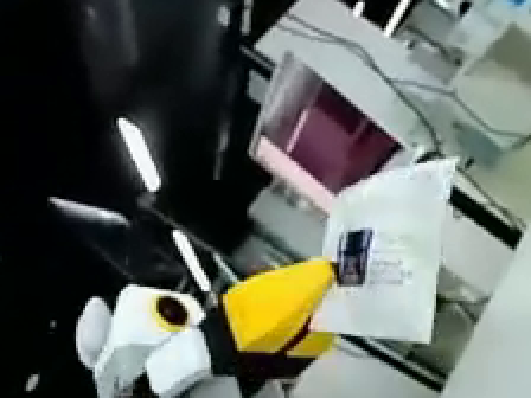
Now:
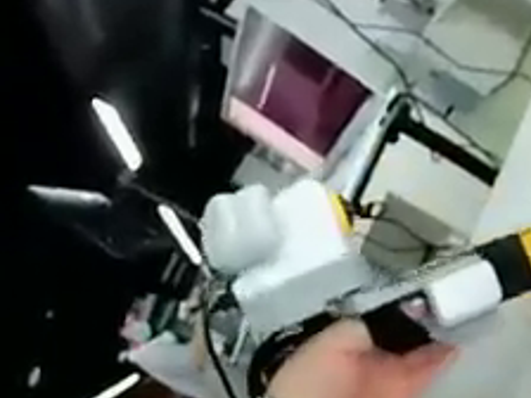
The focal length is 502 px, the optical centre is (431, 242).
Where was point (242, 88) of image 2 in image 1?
[272, 128]
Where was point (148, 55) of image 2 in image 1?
[176, 81]
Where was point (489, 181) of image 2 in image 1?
[511, 243]
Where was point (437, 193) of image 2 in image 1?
[453, 247]
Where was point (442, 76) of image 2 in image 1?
[465, 129]
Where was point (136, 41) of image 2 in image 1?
[173, 72]
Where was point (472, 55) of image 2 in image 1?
[499, 115]
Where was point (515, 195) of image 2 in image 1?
out of view
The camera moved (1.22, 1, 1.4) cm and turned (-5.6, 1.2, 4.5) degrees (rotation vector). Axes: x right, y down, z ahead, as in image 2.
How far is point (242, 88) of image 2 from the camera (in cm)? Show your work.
Same point in image 1: (272, 128)
Lens distortion: too large to triangulate
Depth: about 75.5 cm
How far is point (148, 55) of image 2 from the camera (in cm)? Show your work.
Same point in image 1: (176, 81)
Lens distortion: too large to triangulate
Depth: about 63.0 cm
